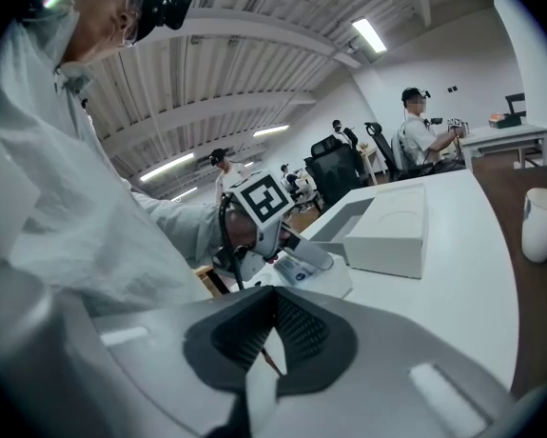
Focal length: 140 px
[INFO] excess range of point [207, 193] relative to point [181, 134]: 1.85 meters
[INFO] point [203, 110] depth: 2.10 meters
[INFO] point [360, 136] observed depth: 2.77 meters
